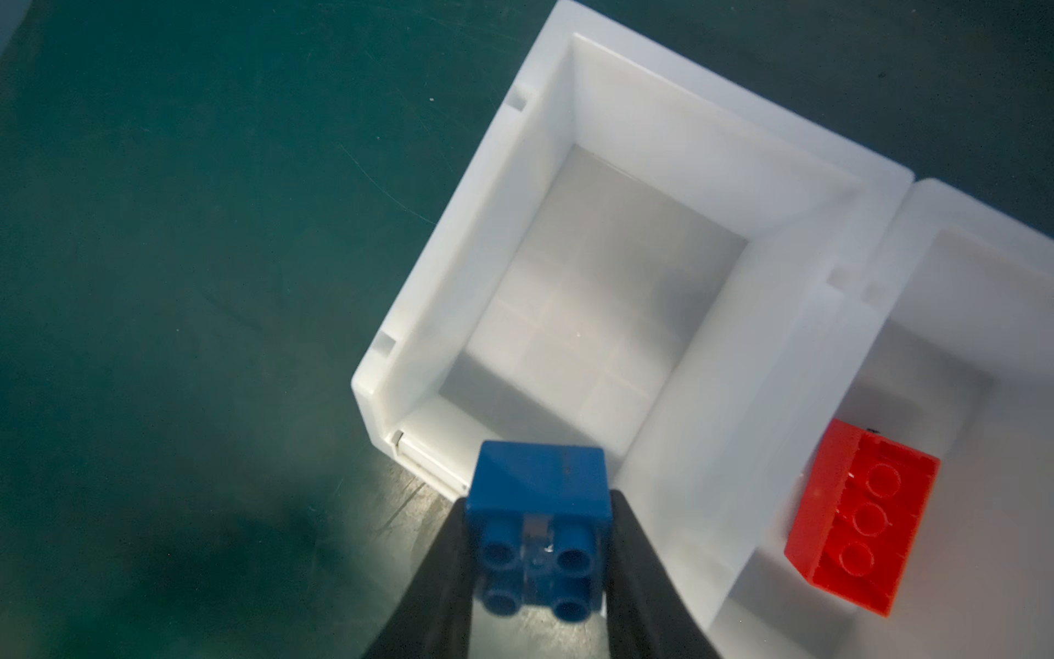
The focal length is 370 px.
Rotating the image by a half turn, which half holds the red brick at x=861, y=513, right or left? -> left
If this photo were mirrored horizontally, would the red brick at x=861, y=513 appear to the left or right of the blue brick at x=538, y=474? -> left
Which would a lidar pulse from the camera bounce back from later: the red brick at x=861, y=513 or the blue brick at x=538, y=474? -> the red brick
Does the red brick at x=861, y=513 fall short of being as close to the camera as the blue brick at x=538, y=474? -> yes
